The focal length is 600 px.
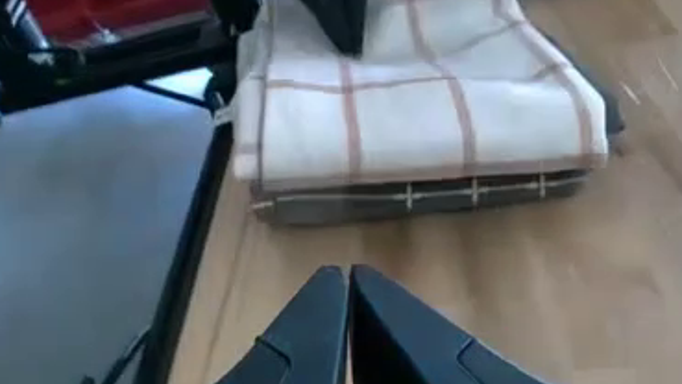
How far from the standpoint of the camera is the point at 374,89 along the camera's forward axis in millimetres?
344

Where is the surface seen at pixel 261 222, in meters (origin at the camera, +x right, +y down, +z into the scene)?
(-0.049, 0.019, 0.364)

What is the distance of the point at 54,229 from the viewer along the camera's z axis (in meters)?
1.827

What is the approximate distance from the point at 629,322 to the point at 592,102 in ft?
0.359

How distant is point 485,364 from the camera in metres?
0.069

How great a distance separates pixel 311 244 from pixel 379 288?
0.252 m

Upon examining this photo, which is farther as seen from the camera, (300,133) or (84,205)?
(84,205)

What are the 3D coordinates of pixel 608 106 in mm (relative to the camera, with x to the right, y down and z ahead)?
(157, -51, 366)

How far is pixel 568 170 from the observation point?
31.7cm

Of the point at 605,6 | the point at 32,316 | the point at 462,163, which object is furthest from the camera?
the point at 32,316

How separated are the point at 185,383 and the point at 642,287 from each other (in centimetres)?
21.6

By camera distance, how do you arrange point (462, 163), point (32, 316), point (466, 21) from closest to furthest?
1. point (462, 163)
2. point (466, 21)
3. point (32, 316)

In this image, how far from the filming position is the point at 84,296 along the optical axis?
5.118 ft

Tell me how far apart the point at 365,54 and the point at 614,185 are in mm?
166

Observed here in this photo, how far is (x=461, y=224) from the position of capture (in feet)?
1.078

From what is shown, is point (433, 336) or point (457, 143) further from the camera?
point (457, 143)

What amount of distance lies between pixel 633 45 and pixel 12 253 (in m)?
1.857

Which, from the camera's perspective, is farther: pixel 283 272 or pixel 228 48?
pixel 228 48

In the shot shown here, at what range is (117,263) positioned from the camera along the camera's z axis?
162.9 cm

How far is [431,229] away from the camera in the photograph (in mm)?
330

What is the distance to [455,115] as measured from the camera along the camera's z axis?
31.8 centimetres

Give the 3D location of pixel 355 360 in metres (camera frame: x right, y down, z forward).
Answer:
(0.002, 0.026, 0.093)

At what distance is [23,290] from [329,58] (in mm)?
1583
